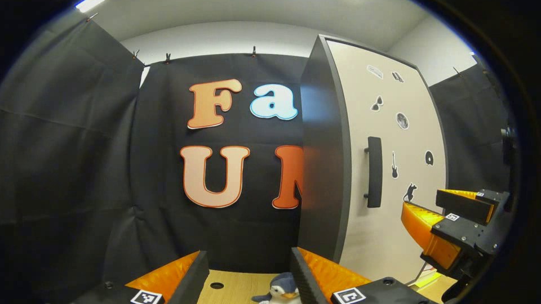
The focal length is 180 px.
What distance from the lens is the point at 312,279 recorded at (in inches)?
3.41

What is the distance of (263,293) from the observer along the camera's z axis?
0.508 meters

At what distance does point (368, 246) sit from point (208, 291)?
61.6cm

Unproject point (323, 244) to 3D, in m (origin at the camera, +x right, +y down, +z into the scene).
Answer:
(0.149, 0.268, 0.404)

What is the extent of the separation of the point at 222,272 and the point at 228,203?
1.314ft

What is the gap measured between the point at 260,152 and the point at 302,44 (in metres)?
0.948

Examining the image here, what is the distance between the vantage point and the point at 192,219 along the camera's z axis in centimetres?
72.7

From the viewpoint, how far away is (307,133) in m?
0.676

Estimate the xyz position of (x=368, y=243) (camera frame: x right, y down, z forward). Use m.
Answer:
(0.235, 0.225, 0.319)

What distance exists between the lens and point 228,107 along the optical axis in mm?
850

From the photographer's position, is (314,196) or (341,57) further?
(314,196)

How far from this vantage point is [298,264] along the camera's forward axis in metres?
0.111

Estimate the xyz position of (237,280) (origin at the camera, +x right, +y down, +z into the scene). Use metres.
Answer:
(-0.124, 0.638, 0.590)

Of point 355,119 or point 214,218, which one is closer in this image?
point 355,119

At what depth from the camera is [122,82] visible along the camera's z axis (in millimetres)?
629

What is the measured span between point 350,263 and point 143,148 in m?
0.975

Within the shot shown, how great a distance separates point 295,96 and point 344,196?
28.83 inches

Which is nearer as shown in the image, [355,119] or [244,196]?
[355,119]

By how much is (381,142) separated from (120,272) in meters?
1.141

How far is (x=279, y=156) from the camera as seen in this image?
2.627 ft

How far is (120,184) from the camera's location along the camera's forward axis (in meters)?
0.618
